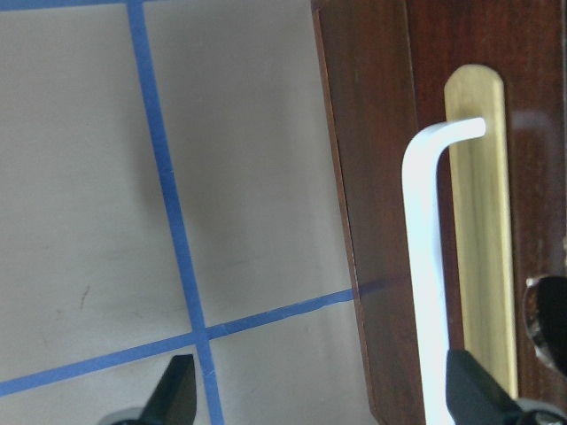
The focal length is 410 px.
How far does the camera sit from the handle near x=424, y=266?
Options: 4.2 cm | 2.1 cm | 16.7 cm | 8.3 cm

16.7 cm

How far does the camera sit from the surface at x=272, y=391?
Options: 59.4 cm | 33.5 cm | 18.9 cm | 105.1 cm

33.5 cm

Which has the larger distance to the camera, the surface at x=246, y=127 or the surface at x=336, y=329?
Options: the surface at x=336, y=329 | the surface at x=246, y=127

the surface at x=336, y=329

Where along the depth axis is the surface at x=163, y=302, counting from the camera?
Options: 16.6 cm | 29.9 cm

29.9 cm

